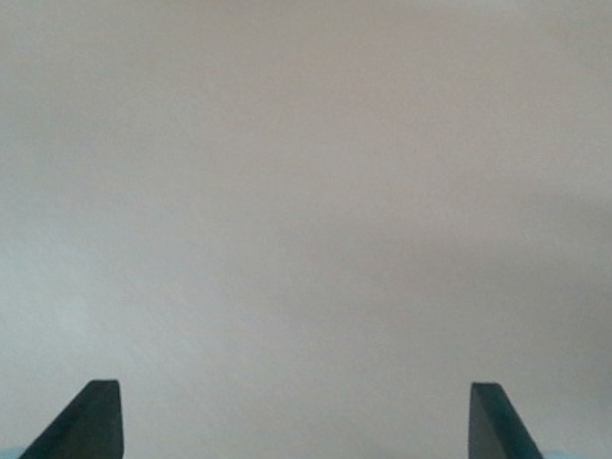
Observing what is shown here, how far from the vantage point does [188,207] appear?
1.542 ft

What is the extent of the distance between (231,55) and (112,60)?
0.112 meters

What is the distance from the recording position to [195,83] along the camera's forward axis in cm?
52.2

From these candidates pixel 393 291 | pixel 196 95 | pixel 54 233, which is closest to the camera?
pixel 393 291

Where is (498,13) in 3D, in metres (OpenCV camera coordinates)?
(0.174, -0.196, 0.517)

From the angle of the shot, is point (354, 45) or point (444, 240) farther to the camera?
point (354, 45)

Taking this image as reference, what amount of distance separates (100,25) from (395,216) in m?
0.347

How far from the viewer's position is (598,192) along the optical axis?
0.434m

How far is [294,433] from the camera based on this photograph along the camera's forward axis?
39.0 centimetres

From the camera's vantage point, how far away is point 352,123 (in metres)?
0.485

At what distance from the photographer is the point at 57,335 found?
1.436 feet

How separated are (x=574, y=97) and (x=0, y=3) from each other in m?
0.557

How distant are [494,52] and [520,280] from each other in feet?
0.684

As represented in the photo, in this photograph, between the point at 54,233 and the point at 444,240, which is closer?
the point at 444,240

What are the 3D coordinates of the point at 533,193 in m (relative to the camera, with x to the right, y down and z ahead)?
(0.172, -0.027, 0.439)

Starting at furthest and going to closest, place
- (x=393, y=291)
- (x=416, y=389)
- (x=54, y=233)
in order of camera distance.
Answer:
(x=54, y=233)
(x=393, y=291)
(x=416, y=389)

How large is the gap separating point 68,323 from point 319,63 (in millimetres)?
292

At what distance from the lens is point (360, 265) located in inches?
17.03

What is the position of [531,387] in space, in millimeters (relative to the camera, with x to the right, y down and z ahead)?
(146, 102, 383)

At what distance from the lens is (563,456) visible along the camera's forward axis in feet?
1.159

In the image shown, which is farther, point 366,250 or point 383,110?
point 383,110

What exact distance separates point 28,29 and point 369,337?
1.458ft

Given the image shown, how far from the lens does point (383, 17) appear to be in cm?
53.0
